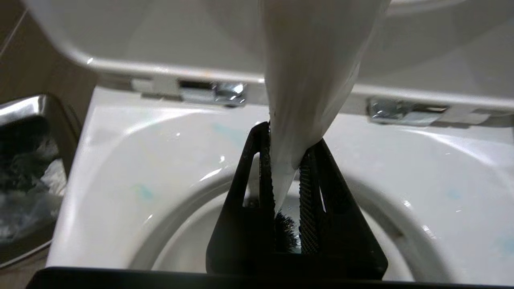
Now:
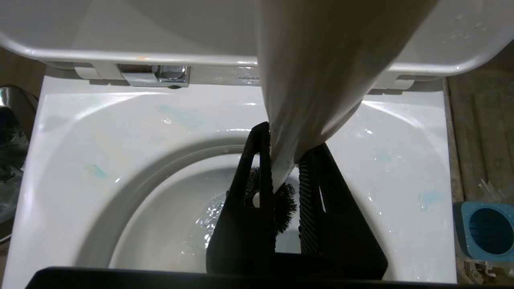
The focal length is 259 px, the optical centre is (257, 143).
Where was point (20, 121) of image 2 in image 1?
[51, 131]
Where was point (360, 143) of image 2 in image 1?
[426, 177]
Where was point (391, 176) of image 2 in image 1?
[462, 217]
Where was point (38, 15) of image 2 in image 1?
[111, 26]
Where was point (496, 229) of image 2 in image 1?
out of view
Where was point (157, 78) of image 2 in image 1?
[215, 96]
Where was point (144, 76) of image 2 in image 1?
[201, 92]
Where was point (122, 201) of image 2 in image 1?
[165, 225]
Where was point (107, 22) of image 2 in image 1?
[179, 36]
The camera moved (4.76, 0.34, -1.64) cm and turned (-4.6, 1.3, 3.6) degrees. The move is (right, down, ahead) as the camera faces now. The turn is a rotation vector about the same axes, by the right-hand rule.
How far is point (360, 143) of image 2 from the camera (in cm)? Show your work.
In image 1: (426, 177)
Lens distortion: small
With the camera's turn undone = (426, 177) rotated by (4.6, -1.3, -3.6) degrees = (418, 145)
Shift in x = 418 - 360 = 58 px
Pixels from centre = 418 - 257 = 161 px
Depth = (focal length * move right - pixels from centre * move ahead) / shift = (259 * 4.76 - 161 * (-1.64)) / 58 = (1232.84 - (-264.04)) / 58 = 1496.88 / 58 = 25.8 cm
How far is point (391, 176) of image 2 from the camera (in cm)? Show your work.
In image 1: (462, 217)
Lens distortion: small
With the camera's turn undone = (462, 217) rotated by (4.6, -1.3, -3.6) degrees = (453, 182)
Shift in x = 453 - 391 = 62 px
Pixels from centre = 453 - 257 = 196 px
Depth = (focal length * move right - pixels from centre * move ahead) / shift = (259 * 4.76 - 196 * (-1.64)) / 62 = (1232.84 - (-321.44)) / 62 = 1554.28 / 62 = 25.1 cm
